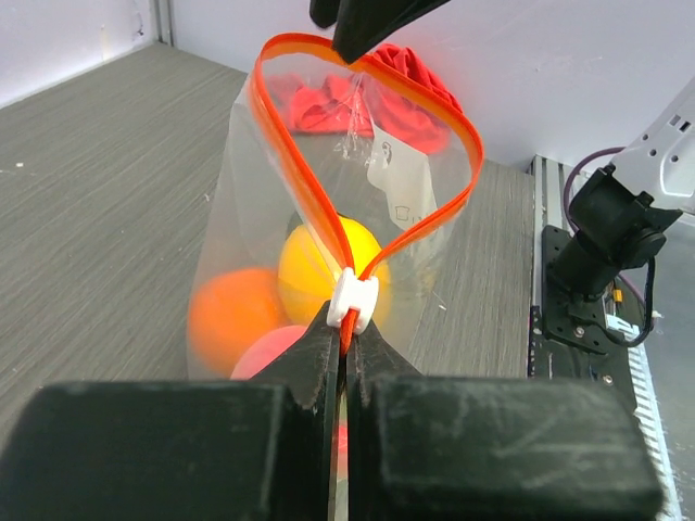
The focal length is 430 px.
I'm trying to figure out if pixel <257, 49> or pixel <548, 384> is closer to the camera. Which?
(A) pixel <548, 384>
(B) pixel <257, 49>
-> A
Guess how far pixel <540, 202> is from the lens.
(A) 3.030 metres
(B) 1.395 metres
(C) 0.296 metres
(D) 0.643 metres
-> D
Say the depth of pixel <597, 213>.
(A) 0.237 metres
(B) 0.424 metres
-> B
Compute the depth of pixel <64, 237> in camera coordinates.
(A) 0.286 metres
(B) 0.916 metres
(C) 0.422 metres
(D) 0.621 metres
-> C
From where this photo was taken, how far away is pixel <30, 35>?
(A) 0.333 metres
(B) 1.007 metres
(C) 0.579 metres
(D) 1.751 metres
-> C
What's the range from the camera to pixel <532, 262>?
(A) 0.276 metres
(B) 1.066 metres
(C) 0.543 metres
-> C
